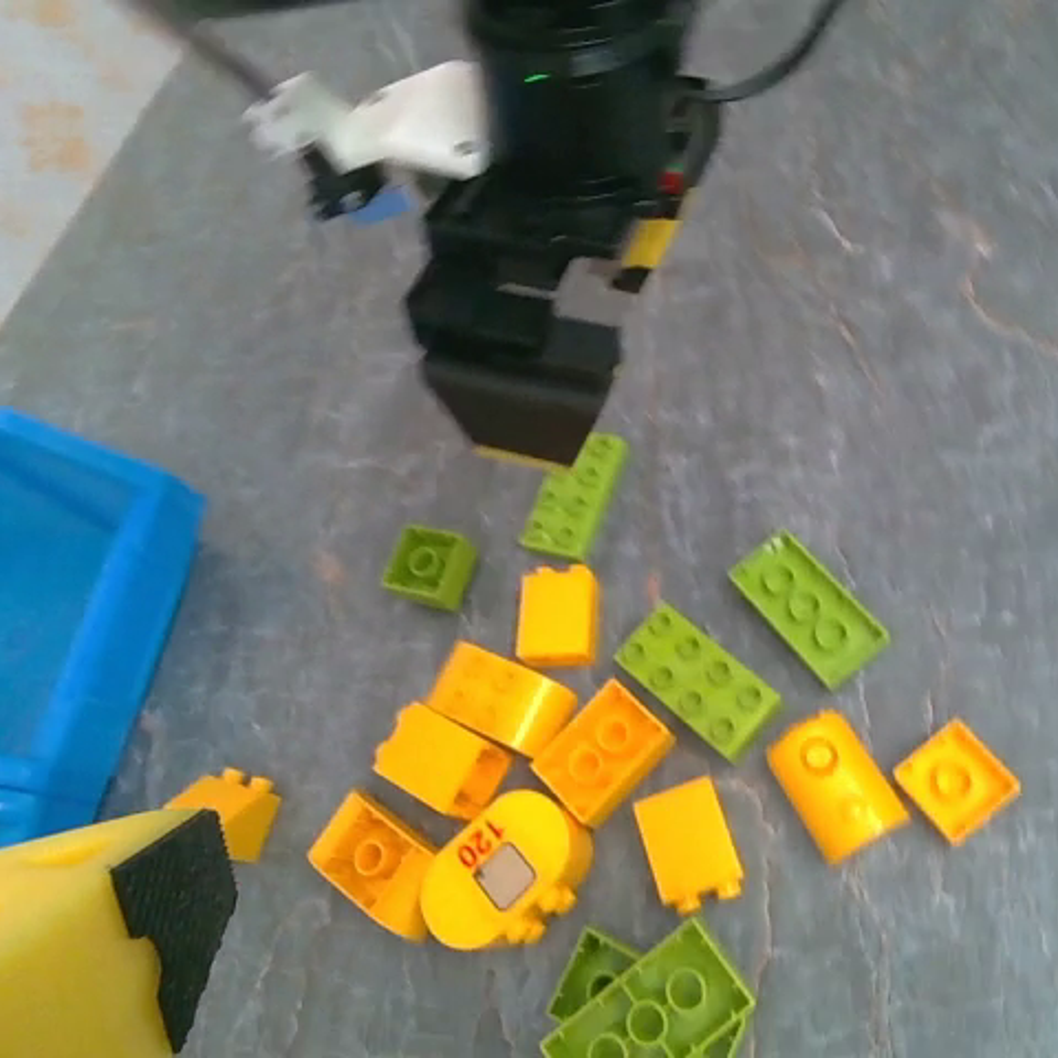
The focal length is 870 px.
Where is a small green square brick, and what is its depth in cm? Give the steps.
Position in the image: (435, 560)
Opposite edges: (395, 551), (469, 580)
Span in the image = sqrt((469 - 395)^2 + (580 - 551)^2) = 79 px
Physical span: about 3.8 cm
Distance from the camera = focal length * physical span / span in the image = 870 * 3.8 / 79 = 41.8 cm
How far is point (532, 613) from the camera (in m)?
0.379
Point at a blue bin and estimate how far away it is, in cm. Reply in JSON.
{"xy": [67, 534], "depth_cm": 47.4}
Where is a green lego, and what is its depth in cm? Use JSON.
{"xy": [563, 527], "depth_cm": 39.9}
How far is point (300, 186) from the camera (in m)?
0.577
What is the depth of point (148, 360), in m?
0.539
